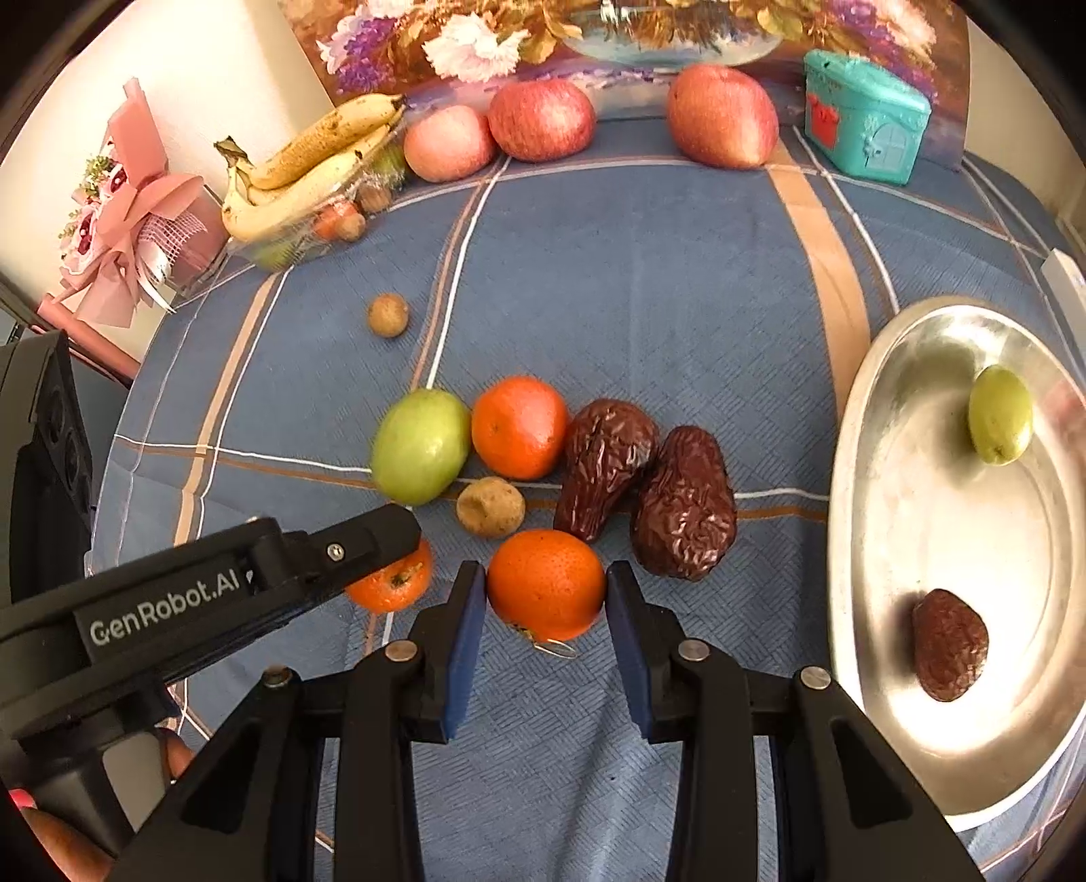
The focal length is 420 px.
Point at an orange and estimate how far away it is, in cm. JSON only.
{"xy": [544, 580], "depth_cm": 10.6}
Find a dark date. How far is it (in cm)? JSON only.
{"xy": [684, 525], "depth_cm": 12.0}
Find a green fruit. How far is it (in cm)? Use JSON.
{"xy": [420, 451], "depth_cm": 15.7}
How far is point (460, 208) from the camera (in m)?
0.245
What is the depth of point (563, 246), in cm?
20.3
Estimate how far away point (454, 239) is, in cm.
23.3
